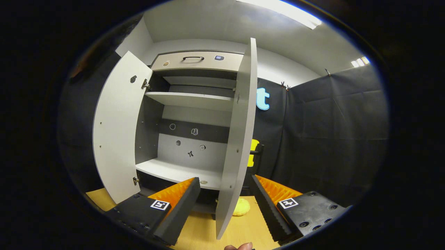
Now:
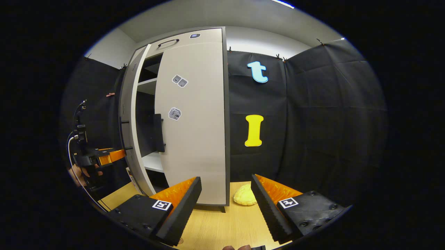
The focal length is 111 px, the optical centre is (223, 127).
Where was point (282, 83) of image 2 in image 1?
[281, 112]
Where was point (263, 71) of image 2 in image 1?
[266, 98]
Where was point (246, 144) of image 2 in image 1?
hidden
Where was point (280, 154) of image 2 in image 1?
[268, 176]
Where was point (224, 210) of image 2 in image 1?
[214, 218]
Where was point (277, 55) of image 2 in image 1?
[282, 83]
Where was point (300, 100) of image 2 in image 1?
[294, 129]
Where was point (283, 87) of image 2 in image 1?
[282, 115]
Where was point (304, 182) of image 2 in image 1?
hidden
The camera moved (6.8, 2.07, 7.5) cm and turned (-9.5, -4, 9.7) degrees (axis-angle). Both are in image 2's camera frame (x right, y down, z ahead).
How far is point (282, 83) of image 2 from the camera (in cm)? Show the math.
Match in image 1: (281, 112)
Lens distortion: too large to triangulate
Estimated depth ≈ 96.2 cm
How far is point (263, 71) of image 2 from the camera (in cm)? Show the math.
Match in image 1: (266, 98)
Lens distortion: too large to triangulate
Estimated depth ≈ 95.2 cm
